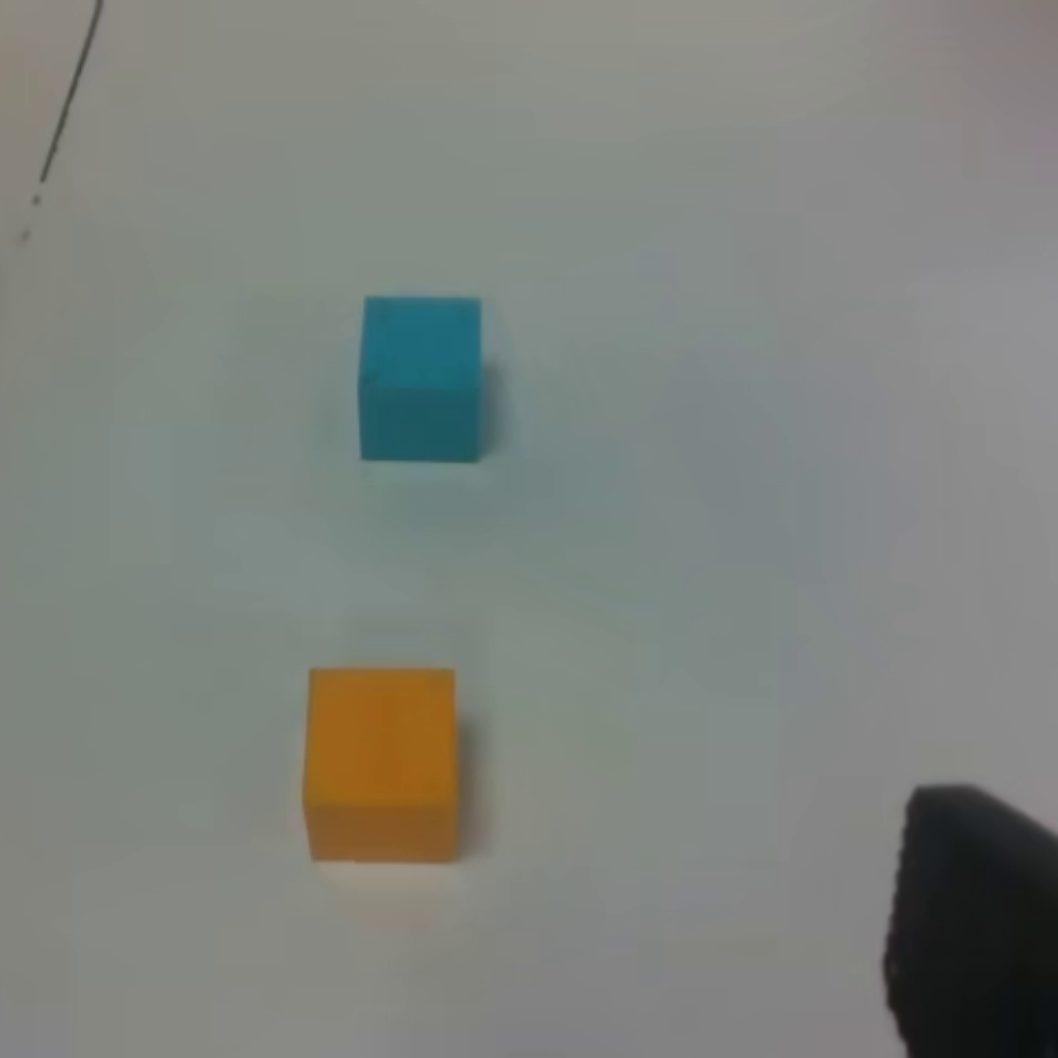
**Question:** Is the cyan-blue cube @ (422, 351) too wide relative to a 2 inches gripper opening? (Y/N)
**Answer:** N

**Question:** Which 3D move takes the cyan-blue cube @ (422, 351) to the orange cube @ (382, 726), stated as camera left/right, up/down and forward/back distances? (in inches) Roughly is fine.
**Answer:** left by 1 inch / down by 4 inches / back by 3 inches

**Question:** Is the orange cube @ (382, 726) wider than a width of 0.6 inches? (Y/N)
**Answer:** Y

